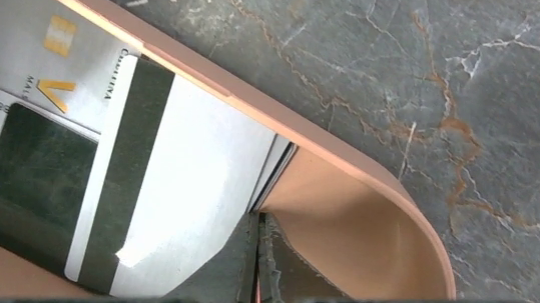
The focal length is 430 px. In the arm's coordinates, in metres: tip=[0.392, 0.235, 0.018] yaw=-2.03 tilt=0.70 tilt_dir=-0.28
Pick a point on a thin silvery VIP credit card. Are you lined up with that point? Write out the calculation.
Thin silvery VIP credit card: pixel (41, 53)
Where the gripper would land if lowered straight down: (261, 213)
Error right in the image ≈ -0.069 m
Error up in the image ≈ 0.056 m
Image right, in the arm's axes = (cos(yaw), sin(yaw)) = (cos(-2.03), sin(-2.03)) = (-0.443, -0.896)
Image up, in the arm's axes = (-sin(yaw), cos(yaw)) = (0.896, -0.443)
Move = error right · image right + error up · image up = -0.069 · (-0.443, -0.896) + 0.056 · (0.896, -0.443) = (0.081, 0.037) m
New position = tip + move = (0.392, 0.235) + (0.081, 0.037) = (0.473, 0.272) m
Length of the move = √(0.081² + 0.037²) = 0.089 m
Lined up (within 0.02 m)? 0.089 ≥ 0.02, so no
